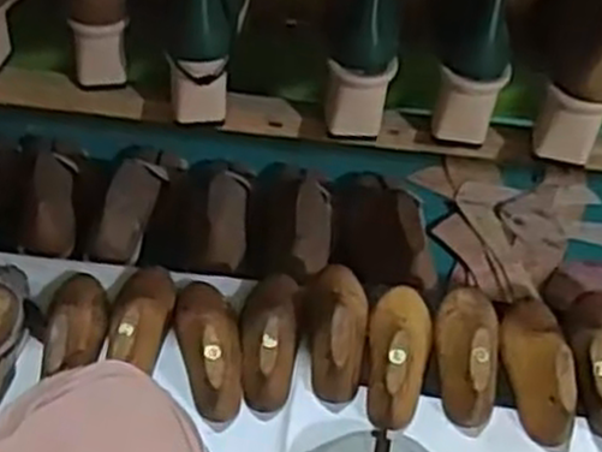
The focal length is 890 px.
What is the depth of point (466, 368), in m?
0.709
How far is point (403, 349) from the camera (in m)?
0.711
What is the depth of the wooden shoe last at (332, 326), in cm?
75.5
